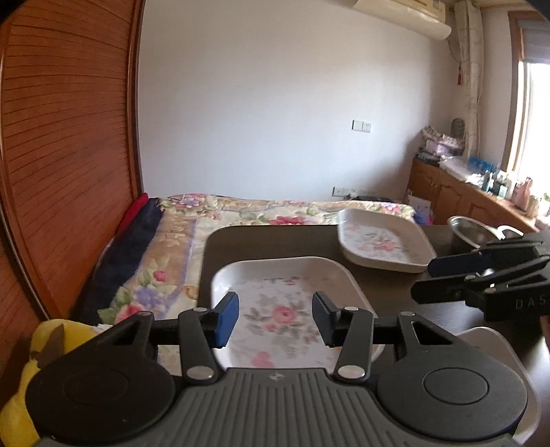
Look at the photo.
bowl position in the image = (464, 227)
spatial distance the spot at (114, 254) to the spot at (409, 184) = 231.5cm
